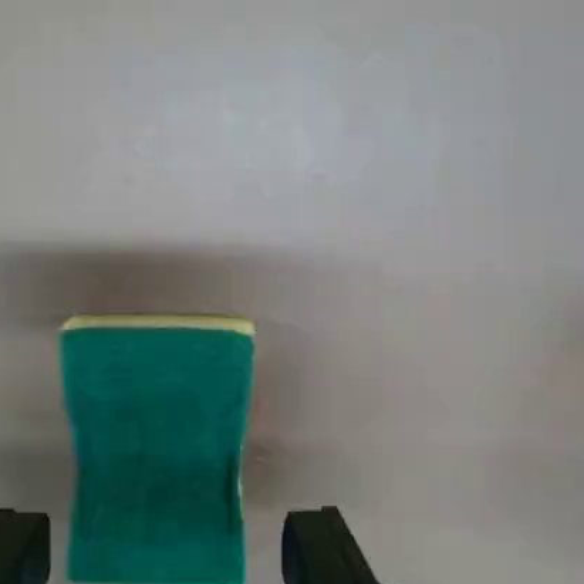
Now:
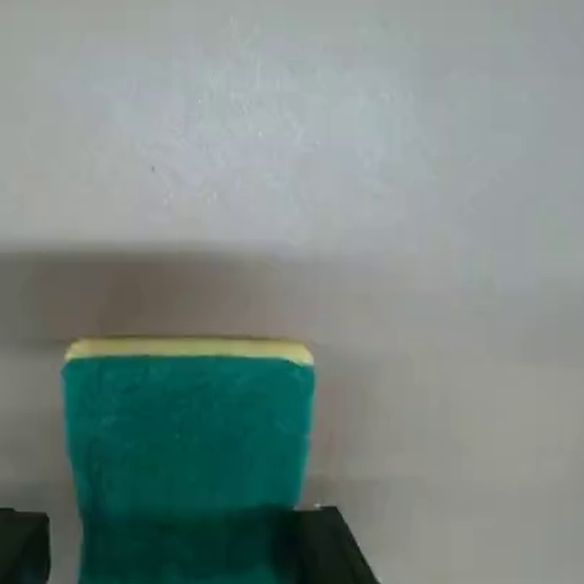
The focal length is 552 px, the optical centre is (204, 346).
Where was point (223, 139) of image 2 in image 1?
[194, 151]
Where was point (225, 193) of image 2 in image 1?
[195, 196]
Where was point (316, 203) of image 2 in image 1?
[272, 206]
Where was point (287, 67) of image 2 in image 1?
[248, 90]
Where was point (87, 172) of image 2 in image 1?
[78, 177]
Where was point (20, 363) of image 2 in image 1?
[20, 338]
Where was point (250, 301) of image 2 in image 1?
[216, 289]
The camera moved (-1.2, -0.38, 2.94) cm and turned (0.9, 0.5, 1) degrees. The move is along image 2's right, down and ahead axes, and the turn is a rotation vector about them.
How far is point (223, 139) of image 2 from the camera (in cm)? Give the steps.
In image 1: (194, 151)
Lens distortion: small
Corrected for the turn = (194, 151) rotated by (-0.9, -0.5, -1) degrees = (186, 161)
Parallax in x = 186 - 223 = -37 px
Pixels from centre = 186 - 204 = -18 px
Depth = (focal length × move right - pixels from centre × move ahead) / parallax = (552 × (-1.2) - (-18) × 2.94) / (-37) = (-662.4 - (-52.92)) / (-37) = -609.48 / (-37) = 16.5 cm
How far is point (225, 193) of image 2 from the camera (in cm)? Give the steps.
In image 1: (195, 196)
Lens distortion: small
Corrected for the turn = (195, 196) rotated by (-0.9, -0.5, -1) degrees = (188, 205)
Parallax in x = 188 - 225 = -37 px
Pixels from centre = 188 - 204 = -16 px
Depth = (focal length × move right - pixels from centre × move ahead) / parallax = (552 × (-1.2) - (-16) × 2.94) / (-37) = (-662.4 - (-47.04)) / (-37) = -615.36 / (-37) = 16.6 cm
